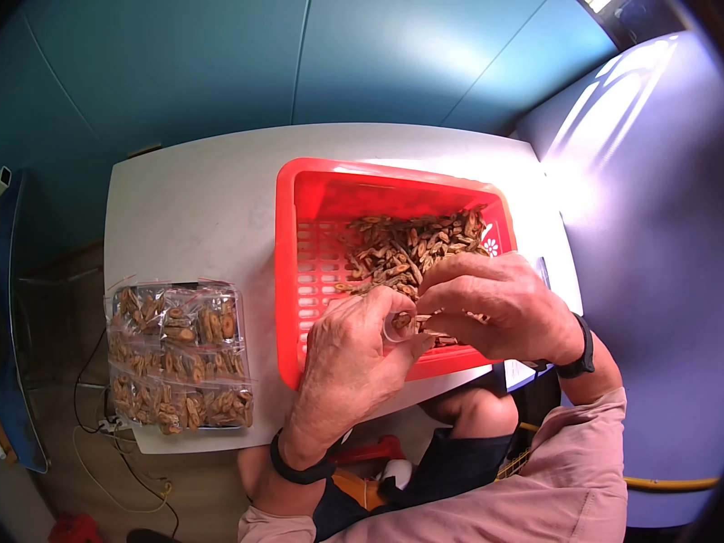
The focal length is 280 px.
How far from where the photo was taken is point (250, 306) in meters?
0.345

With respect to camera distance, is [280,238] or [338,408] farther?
[280,238]

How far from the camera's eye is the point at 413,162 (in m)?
0.469

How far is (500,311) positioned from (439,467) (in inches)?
18.04

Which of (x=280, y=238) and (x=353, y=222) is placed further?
(x=353, y=222)

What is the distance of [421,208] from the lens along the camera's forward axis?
1.165 ft

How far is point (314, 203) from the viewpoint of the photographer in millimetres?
326

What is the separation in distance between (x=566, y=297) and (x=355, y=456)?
2.369ft

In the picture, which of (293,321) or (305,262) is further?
(305,262)

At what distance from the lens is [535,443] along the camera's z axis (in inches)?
10.17

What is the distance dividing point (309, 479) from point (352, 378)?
0.121 metres

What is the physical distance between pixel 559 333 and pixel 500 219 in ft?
0.663

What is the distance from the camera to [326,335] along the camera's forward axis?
19.8 cm

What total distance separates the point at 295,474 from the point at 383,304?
17.0 centimetres

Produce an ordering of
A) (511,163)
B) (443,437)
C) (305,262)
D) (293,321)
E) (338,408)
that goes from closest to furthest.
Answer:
1. (338,408)
2. (293,321)
3. (305,262)
4. (443,437)
5. (511,163)

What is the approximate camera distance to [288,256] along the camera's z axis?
243 millimetres

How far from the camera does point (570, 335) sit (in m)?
0.180

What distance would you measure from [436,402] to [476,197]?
0.425 m

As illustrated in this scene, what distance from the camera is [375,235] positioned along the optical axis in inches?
15.22

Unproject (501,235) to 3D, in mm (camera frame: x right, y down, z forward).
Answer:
(187, -48, 334)

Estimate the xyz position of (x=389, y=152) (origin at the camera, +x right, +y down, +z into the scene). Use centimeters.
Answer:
(5.0, -20.6, 45.0)

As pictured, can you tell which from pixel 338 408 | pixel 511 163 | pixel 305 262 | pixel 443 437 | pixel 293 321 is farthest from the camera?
pixel 511 163

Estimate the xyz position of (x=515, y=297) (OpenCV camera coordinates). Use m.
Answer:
(0.095, 0.016, 0.152)
